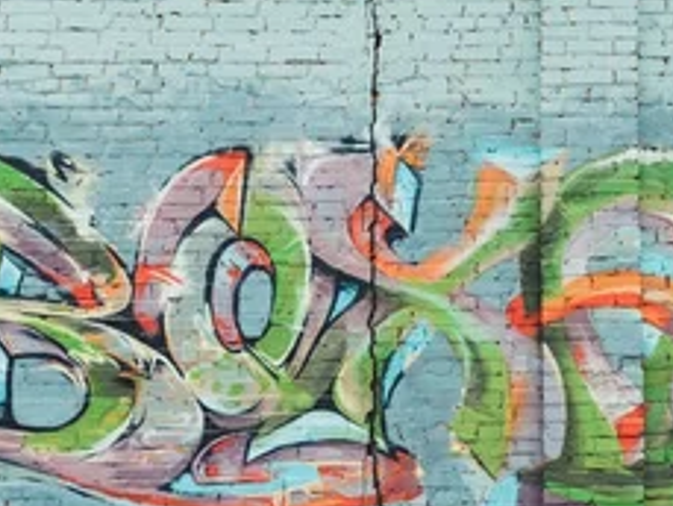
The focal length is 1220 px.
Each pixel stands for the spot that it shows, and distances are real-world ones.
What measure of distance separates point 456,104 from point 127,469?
216cm

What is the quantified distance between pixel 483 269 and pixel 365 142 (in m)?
0.79

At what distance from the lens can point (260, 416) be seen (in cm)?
560

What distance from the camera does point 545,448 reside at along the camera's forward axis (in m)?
5.37

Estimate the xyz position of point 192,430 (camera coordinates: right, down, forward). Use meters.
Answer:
(-0.61, 0.77, 5.64)

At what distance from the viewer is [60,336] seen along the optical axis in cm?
572

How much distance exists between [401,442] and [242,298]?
0.95 meters

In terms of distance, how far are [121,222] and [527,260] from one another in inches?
72.1

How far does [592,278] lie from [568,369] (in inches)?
16.2

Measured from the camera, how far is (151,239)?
571cm

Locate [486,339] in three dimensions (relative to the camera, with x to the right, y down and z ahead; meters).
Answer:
(0.67, 0.39, 5.48)

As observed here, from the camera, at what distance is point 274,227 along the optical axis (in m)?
5.64

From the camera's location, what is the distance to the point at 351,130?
222 inches

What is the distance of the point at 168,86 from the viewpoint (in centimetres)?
576

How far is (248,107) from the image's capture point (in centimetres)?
571

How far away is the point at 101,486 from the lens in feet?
18.6

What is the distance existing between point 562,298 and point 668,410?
0.69 m

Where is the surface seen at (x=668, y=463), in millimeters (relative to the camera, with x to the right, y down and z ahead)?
(1463, 934, 5341)
